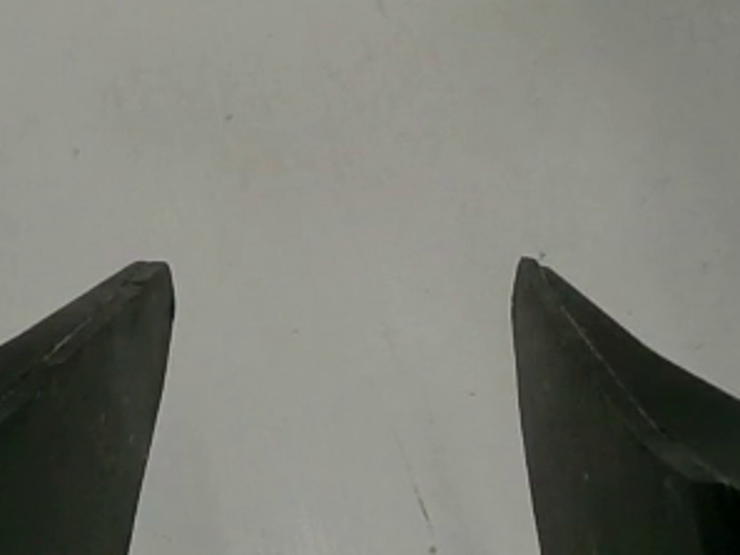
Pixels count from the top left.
Where along the depth axis is the surface at (355, 446), counting from the camera?
A: 34.3cm
B: 63.6cm
A

I'd like the distance from the camera to the surface at (115, 526).
A: 3.0cm
B: 12.7cm
C: 6.2cm
B

Compute the depth of the surface at (392, 197) in camera coordinates.
A: 37.1cm
B: 19.9cm
C: 10.6cm
A

Give me the depth of the surface at (387, 222).
A: 36.8cm
B: 19.3cm
A

how about the surface at (639, 334), is it farther than 45cm from the camera
A: Yes
B: No
B

